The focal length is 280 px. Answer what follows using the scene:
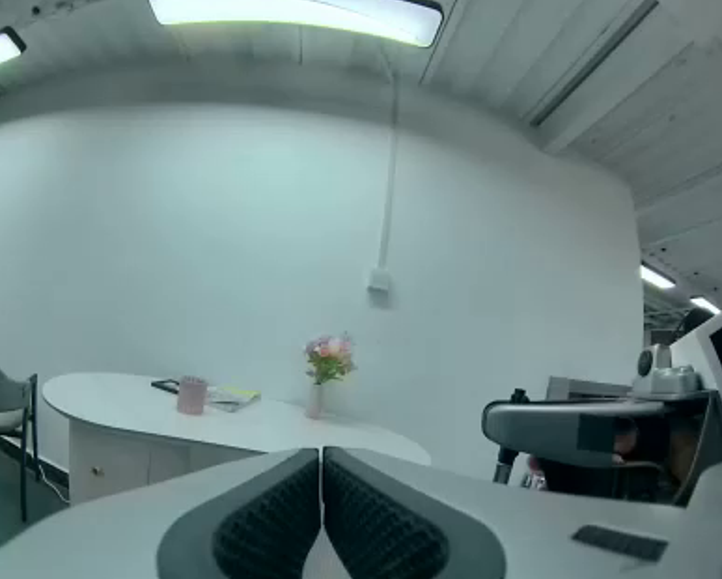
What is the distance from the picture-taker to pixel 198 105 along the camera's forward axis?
4.441 ft

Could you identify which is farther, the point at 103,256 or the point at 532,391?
the point at 532,391

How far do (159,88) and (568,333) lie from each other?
291.9cm

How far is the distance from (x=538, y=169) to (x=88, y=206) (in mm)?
2728

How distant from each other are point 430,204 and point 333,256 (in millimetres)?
587

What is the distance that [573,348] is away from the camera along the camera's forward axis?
1480mm

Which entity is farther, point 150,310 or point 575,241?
point 575,241

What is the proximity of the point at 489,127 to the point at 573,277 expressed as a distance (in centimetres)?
105.9

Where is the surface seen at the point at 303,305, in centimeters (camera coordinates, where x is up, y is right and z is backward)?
(-7.0, -25.7, -123.2)

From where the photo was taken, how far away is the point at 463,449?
1.251 metres

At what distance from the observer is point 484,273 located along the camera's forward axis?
1.433 m

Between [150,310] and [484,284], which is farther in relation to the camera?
[484,284]

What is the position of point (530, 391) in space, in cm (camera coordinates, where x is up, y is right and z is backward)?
(-52.8, 92.7, -137.4)

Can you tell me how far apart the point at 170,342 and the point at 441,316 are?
4.194ft

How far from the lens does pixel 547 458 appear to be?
13.0cm

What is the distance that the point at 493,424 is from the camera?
0.160 m

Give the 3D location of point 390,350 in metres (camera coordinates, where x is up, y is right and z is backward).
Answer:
(-0.275, 0.139, -1.269)

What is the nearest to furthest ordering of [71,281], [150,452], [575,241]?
[150,452], [71,281], [575,241]

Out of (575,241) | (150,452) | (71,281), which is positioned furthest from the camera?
(575,241)

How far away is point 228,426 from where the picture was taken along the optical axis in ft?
2.272

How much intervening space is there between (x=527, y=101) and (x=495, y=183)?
74.8 cm

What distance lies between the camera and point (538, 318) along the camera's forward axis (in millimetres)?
1458

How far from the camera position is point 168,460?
579 millimetres
